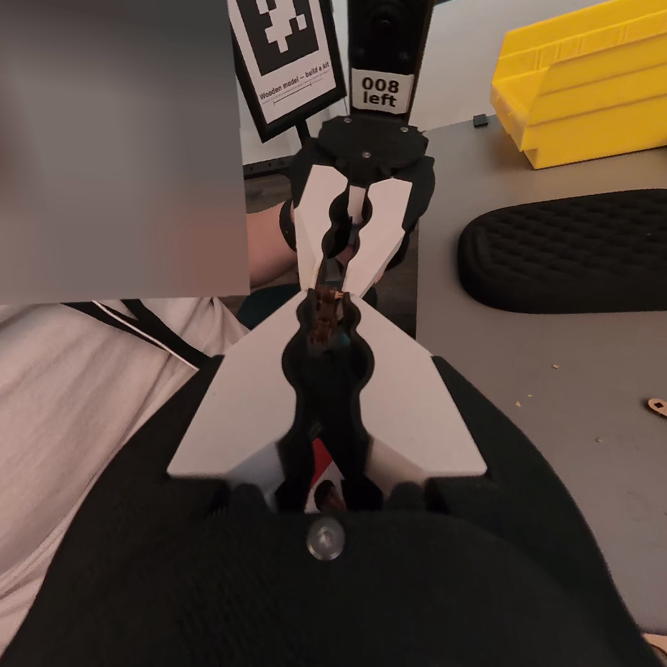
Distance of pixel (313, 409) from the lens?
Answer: 0.224 meters
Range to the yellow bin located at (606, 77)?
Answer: 0.275 meters
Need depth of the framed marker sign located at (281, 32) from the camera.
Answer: 0.534 meters
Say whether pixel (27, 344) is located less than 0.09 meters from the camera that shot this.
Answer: No
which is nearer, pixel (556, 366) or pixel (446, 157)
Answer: Pixel (556, 366)
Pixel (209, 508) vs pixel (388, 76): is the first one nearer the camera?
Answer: Yes
